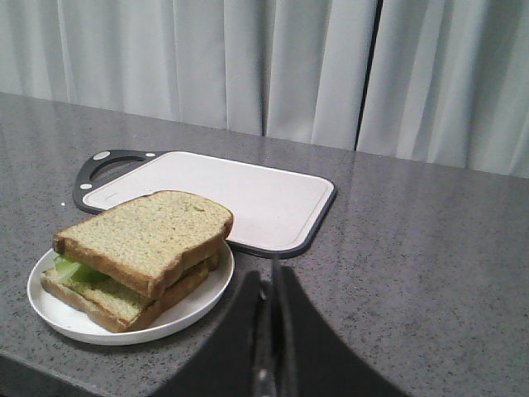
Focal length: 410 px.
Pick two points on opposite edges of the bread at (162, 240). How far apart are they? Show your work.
Real span ≈ 13.9 cm
Edges: (98, 269), (229, 211)
Span in the image = √((229 − 98)² + (269 − 211)²) = 143 px
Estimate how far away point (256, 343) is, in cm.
7.8
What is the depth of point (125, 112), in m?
0.975
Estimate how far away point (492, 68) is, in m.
0.682
